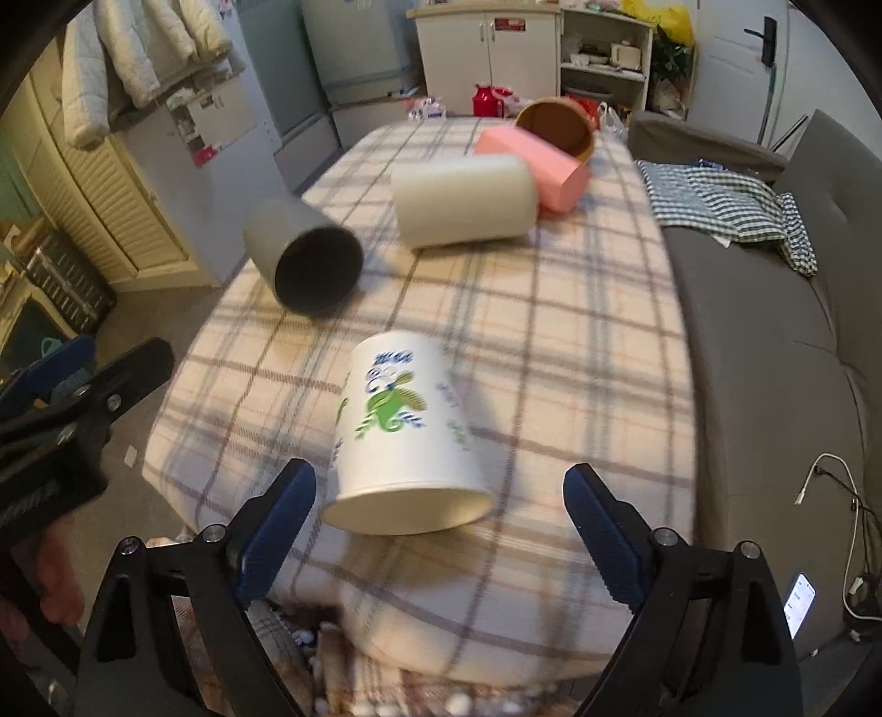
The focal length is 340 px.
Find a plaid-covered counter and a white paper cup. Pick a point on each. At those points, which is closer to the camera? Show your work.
Plaid-covered counter: pixel (579, 331), depth ≈ 21.0 cm
White paper cup: pixel (405, 433), depth ≈ 12.2 cm
Comparison: 12.2 < 21.0
Closer: white paper cup
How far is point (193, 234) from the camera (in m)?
0.931
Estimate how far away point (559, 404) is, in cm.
18.7
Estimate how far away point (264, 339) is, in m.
0.242
